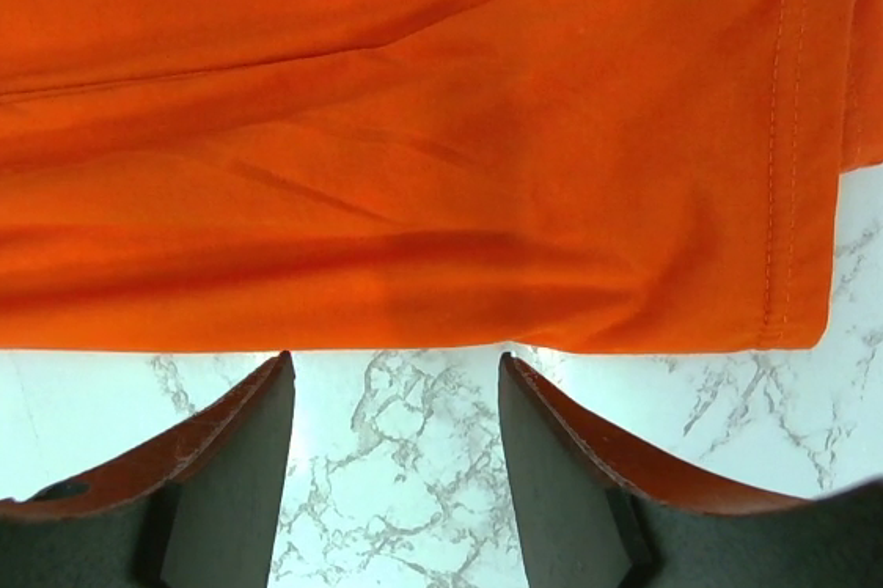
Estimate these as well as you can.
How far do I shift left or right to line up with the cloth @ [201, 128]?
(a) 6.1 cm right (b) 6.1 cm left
b
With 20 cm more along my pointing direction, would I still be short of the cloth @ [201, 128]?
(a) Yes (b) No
b
